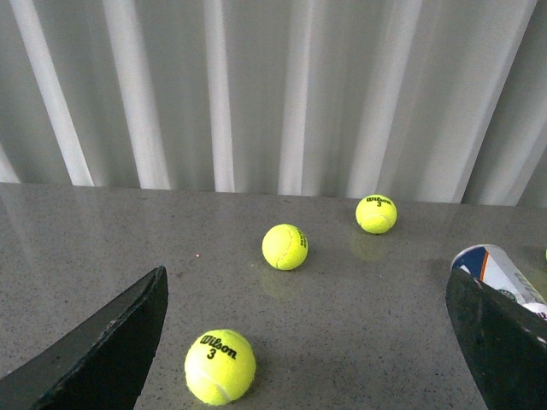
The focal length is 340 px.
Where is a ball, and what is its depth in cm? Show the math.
Pixel: (219, 363)
Endpoints: (185, 367), (255, 367)
Apparent span = 255 - 185 = 70 px
Actual span ≈ 6.6 cm
Distance from the camera = focal length * actual span / apparent span = 340 * 6.6 / 70 = 32.1 cm
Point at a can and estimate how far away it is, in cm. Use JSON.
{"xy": [487, 262], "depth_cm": 39.7}
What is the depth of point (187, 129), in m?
0.664
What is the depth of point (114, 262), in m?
0.504
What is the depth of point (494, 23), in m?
0.534
